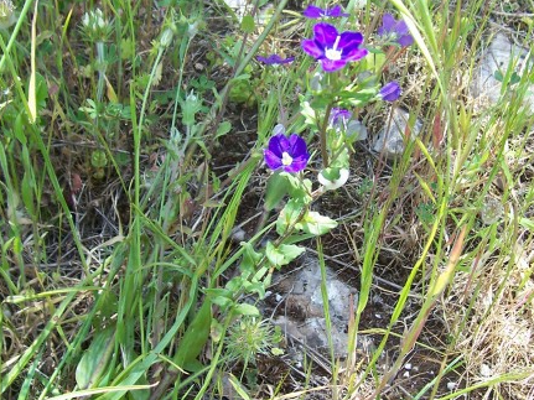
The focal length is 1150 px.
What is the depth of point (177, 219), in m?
0.448
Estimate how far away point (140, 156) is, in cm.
50.1
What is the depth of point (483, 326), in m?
0.461
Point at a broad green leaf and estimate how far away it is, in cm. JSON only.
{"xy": [96, 358], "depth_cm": 41.8}
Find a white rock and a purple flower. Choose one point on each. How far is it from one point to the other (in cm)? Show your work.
White rock: pixel (314, 308), depth ≈ 46.8 cm
Purple flower: pixel (333, 46), depth ≈ 40.5 cm
Difference across the image ≈ 10.0 cm
Depth difference = 46.8 - 40.5 = 6.3 cm
Distance = sqrt(difference across the image^2 + depth difference^2) = sqrt(10.0^2 + 6.3^2) = 11.8 cm
